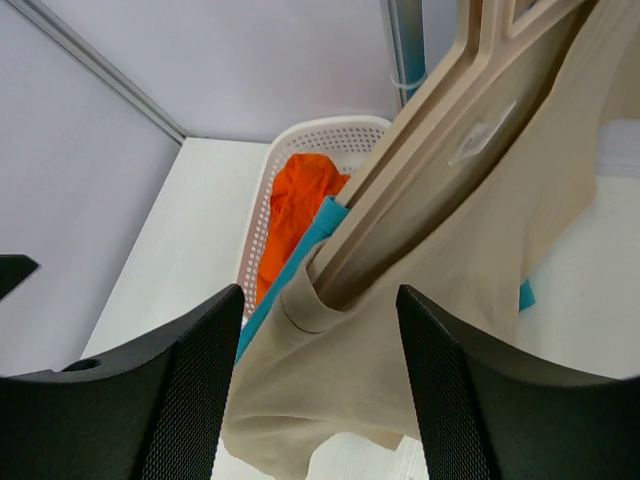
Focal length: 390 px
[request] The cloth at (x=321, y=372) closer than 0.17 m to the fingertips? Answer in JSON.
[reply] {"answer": true}
